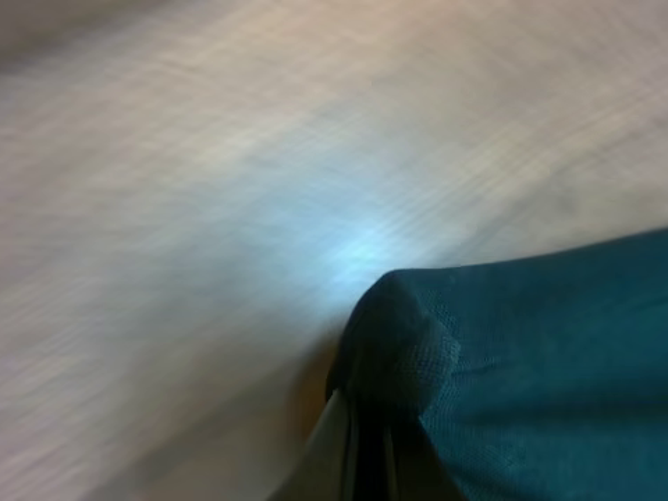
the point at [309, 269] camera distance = 19.1 cm.
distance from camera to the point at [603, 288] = 20.9 cm.
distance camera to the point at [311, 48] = 21.0 cm.
